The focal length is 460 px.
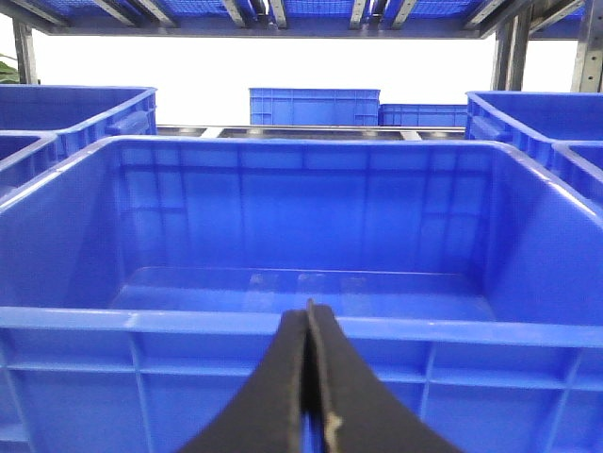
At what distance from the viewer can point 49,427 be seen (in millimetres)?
245

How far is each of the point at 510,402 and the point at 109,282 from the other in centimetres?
40.2

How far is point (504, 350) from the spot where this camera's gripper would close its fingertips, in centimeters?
13.4

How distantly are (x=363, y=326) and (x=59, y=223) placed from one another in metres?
0.30

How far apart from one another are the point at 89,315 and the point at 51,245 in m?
0.20

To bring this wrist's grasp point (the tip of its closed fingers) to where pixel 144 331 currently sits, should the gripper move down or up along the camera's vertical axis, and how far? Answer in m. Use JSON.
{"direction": "down", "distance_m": 0.022}

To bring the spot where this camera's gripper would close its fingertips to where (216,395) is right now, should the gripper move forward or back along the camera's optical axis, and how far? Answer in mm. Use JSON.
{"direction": "forward", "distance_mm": 118}

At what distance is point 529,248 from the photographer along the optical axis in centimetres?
41.2

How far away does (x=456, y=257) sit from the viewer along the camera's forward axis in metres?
0.54

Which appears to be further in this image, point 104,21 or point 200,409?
point 104,21

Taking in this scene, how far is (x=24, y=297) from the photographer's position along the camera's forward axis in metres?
0.35

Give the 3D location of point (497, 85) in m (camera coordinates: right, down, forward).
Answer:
(0.817, -0.535, 1.925)

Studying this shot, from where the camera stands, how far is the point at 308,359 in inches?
3.66

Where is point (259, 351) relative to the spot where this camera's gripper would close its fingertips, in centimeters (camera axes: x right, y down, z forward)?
(-2.2, 3.2, 10.4)

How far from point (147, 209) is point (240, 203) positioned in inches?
4.23

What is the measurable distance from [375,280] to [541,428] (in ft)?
1.02

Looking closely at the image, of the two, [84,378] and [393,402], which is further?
[84,378]

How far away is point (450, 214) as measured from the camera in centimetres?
52.2

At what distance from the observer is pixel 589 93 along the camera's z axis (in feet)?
2.60

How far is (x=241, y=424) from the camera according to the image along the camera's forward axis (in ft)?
0.22

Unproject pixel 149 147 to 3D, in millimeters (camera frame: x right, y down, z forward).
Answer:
(-161, -73, 503)

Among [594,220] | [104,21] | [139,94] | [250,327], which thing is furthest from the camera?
[104,21]

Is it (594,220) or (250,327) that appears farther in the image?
(594,220)

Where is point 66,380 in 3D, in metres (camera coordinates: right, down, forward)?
(-0.114, 0.081, 0.231)

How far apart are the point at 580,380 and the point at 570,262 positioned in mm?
152

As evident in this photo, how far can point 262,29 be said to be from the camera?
2.08m

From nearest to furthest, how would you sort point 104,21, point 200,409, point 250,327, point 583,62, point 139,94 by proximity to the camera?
point 250,327 → point 200,409 → point 139,94 → point 583,62 → point 104,21
